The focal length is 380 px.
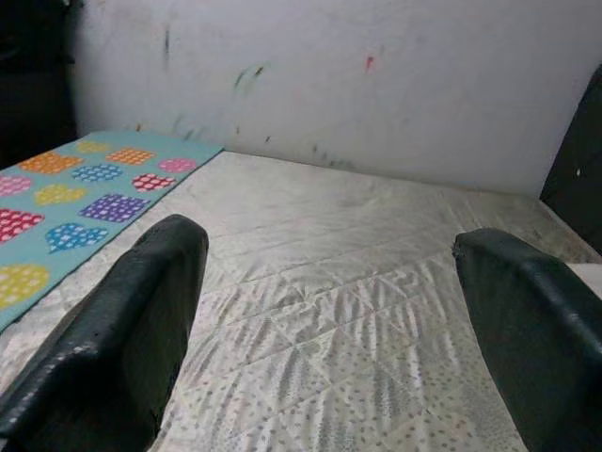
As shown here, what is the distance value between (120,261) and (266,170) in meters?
1.307

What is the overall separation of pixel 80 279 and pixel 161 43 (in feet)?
3.289

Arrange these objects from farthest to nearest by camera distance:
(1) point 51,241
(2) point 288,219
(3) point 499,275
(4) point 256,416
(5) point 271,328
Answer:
(2) point 288,219, (1) point 51,241, (5) point 271,328, (4) point 256,416, (3) point 499,275

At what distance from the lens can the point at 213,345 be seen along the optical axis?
0.635m

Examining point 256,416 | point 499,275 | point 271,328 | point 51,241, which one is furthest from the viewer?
point 51,241

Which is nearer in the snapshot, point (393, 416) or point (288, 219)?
point (393, 416)

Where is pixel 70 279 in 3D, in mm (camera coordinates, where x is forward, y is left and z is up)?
(747, 447, -109)

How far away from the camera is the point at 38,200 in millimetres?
991

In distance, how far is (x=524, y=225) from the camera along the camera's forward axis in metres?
1.201

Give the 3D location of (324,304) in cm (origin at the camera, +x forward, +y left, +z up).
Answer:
(75.6, -4.9, -16.1)

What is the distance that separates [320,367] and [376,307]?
20.4 cm

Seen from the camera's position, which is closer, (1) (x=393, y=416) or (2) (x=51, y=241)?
(1) (x=393, y=416)

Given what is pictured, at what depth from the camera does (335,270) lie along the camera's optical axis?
0.867 m

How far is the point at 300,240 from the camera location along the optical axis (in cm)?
96.5

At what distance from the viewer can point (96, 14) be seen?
4.531 ft

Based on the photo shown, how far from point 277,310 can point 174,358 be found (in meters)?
0.661

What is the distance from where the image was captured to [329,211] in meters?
1.135

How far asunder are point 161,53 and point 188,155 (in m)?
0.399

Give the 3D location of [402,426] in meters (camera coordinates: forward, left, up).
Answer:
(0.543, -0.145, -0.287)

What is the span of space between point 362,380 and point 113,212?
74.1cm

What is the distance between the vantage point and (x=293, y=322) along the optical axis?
2.306ft

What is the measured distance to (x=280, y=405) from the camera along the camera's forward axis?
1.804 ft

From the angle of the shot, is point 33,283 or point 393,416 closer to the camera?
point 393,416
